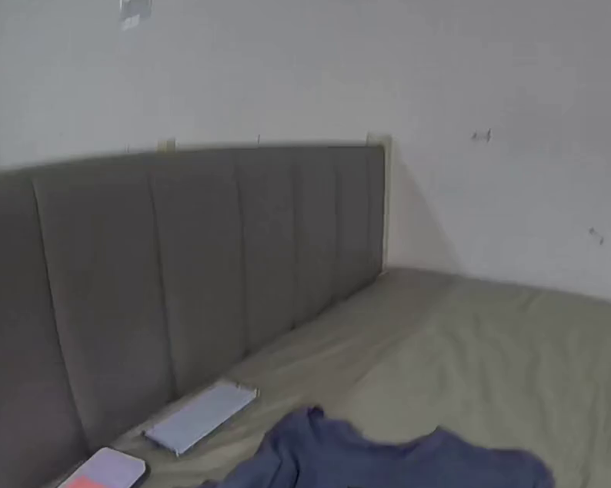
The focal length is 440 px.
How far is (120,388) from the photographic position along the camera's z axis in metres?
0.495

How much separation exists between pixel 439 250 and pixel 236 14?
853 millimetres

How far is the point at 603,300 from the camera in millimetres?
978

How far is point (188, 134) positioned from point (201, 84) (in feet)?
0.469

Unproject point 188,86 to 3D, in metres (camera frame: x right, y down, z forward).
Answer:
(-0.329, -0.448, 1.170)

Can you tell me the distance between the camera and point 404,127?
43.37 inches

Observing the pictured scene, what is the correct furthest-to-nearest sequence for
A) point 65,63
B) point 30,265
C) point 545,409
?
point 65,63 > point 545,409 > point 30,265

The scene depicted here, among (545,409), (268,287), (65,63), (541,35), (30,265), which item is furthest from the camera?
(65,63)

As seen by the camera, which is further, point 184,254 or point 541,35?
point 541,35

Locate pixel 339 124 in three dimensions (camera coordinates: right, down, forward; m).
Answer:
(0.086, -0.315, 1.130)

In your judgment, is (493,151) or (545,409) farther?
(493,151)

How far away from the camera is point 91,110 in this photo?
1231 millimetres

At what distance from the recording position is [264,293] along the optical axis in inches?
28.73

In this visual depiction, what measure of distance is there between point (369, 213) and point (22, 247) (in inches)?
31.64

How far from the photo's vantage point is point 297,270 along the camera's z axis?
2.653 feet

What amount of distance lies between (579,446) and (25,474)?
2.182ft

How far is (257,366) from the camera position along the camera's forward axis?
0.673 meters

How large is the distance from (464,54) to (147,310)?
971 mm

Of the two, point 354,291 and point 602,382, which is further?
point 354,291

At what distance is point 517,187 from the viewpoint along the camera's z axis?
1077 millimetres

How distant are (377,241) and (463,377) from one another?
536 mm

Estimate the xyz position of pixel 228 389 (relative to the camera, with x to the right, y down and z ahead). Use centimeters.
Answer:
(-11.3, 20.6, 60.0)

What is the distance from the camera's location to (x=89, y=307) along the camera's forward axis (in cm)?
46.2
